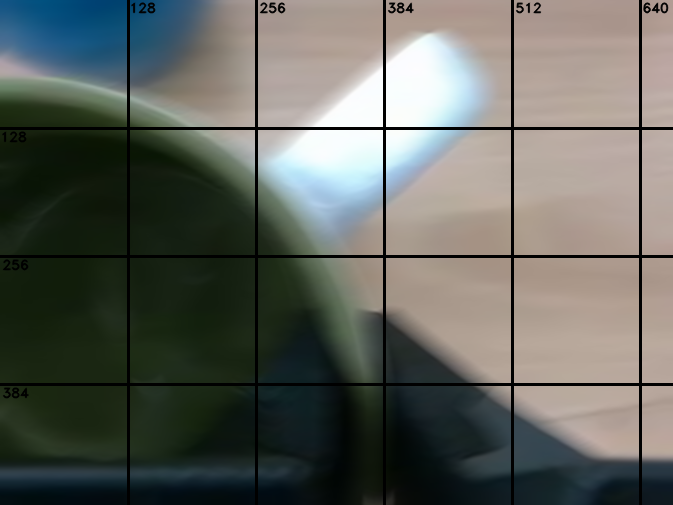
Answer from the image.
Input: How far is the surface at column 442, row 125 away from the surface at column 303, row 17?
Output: around 0.119 metres
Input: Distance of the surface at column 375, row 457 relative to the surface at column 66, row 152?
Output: around 0.082 metres
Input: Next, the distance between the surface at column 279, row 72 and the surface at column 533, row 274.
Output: around 0.112 metres
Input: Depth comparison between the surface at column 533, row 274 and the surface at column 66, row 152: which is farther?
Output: the surface at column 533, row 274
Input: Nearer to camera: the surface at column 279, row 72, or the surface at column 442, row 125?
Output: the surface at column 442, row 125
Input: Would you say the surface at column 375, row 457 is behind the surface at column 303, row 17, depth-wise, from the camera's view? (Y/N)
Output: N
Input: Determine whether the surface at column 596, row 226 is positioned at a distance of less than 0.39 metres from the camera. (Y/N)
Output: Y
